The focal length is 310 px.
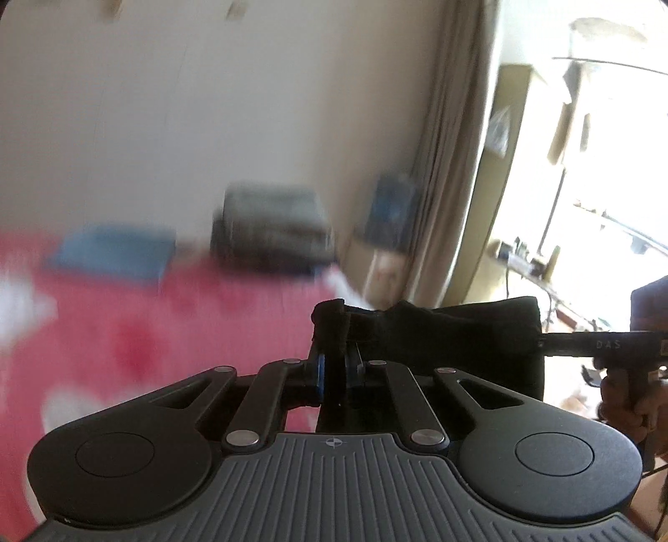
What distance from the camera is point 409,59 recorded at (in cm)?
138.5

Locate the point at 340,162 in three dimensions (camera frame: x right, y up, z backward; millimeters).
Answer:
(33, 548, -1544)

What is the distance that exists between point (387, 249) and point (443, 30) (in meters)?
1.390

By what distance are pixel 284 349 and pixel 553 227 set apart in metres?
2.149

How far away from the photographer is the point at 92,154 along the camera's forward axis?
1.044 meters

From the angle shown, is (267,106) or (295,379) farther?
(267,106)

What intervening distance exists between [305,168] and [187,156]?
590mm

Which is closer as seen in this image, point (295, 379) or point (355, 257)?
point (295, 379)

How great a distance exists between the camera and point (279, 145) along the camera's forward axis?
1.396 m

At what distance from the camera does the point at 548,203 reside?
5.868 ft

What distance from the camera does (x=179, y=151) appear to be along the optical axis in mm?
1227

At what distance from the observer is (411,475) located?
0.047 meters

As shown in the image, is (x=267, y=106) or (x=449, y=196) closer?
(x=267, y=106)

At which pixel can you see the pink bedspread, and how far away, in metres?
[146,334], 0.420 metres

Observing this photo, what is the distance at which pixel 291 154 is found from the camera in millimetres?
1436

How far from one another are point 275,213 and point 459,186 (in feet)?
3.713

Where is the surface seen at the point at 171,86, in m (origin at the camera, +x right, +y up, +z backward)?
(-0.734, 0.817, -1.070)

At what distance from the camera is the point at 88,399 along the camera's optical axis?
265mm
